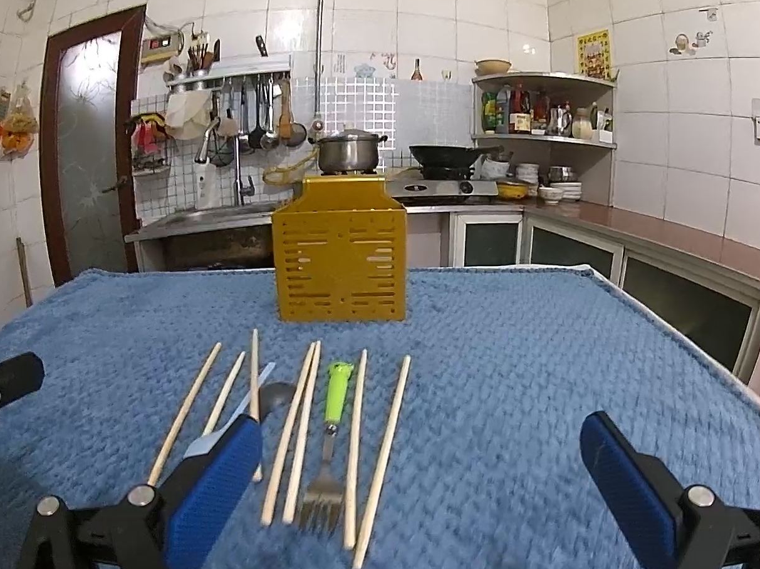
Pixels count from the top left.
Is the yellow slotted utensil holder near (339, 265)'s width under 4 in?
no
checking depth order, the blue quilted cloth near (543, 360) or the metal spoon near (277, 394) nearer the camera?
Looks like the metal spoon.
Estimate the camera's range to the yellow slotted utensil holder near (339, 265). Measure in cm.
Maybe 42.4 cm.
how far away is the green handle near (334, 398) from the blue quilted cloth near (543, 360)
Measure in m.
They're about 0.205 m apart.
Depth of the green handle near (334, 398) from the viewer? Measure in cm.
The camera is 29.2 cm from the green handle near (334, 398).
